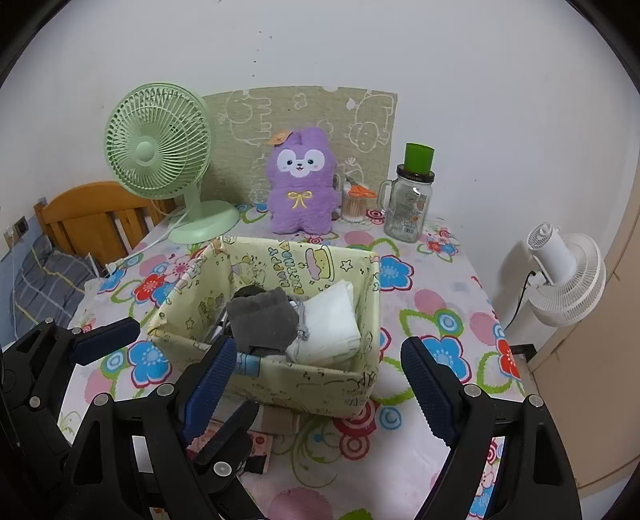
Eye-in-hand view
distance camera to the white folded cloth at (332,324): 22.8 cm
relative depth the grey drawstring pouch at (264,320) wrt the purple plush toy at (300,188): -20.6 cm
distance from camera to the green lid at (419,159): 36.7 cm
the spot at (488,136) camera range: 41.0 cm
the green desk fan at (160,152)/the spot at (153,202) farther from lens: The spot at (153,202)
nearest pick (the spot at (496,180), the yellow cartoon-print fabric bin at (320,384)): The yellow cartoon-print fabric bin at (320,384)
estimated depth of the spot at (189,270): 23.6 cm
